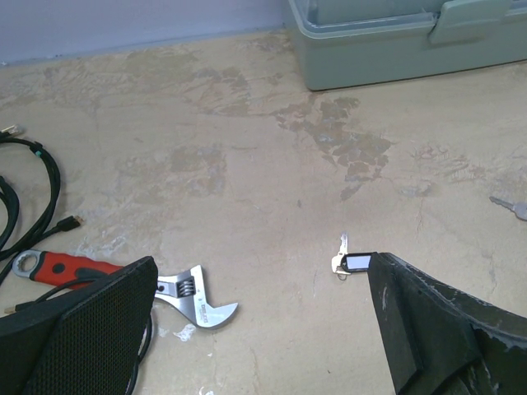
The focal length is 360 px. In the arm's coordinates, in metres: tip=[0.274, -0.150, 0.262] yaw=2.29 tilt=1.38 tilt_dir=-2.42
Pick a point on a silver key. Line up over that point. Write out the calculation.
Silver key: pixel (522, 210)
Spot straight below the gripper: (277, 347)
Offset right in the picture ≈ 0.305 m
Offset up in the picture ≈ 0.158 m
Picture right, in the arm's axes = (cos(yaw), sin(yaw)) = (cos(2.29), sin(2.29)) = (-0.659, 0.752)
Picture up, in the arm's axes = (-sin(yaw), cos(yaw)) = (-0.752, -0.659)
Move = offset right * picture right + offset up * picture up = 0.305 * (-0.659, 0.752) + 0.158 * (-0.752, -0.659) = (-0.320, 0.125) m
Target = tip + move = (0.274, -0.150) + (-0.320, 0.125) = (-0.046, -0.025) m
Distance to move = sqrt((-0.320)^2 + 0.125^2) = 0.344 m
Lined up before the move (within 0.02 m)? 0.344 >= 0.02, so no
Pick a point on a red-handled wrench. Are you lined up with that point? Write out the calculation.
Red-handled wrench: pixel (59, 267)
Spot straight below the gripper: (277, 347)
Offset right in the picture ≈ -0.239 m
Offset up in the picture ≈ 0.078 m
Picture right, in the arm's axes = (cos(yaw), sin(yaw)) = (cos(2.29), sin(2.29)) = (-0.659, 0.752)
Picture up, in the arm's axes = (-sin(yaw), cos(yaw)) = (-0.752, -0.659)
Move = offset right * picture right + offset up * picture up = -0.239 * (-0.659, 0.752) + 0.078 * (-0.752, -0.659) = (0.099, -0.231) m
Target = tip + move = (0.274, -0.150) + (0.099, -0.231) = (0.373, -0.381) m
Distance to move = sqrt(0.099^2 + (-0.231)^2) = 0.251 m
Lined up (within 0.02 m)? 0.251 >= 0.02, so no
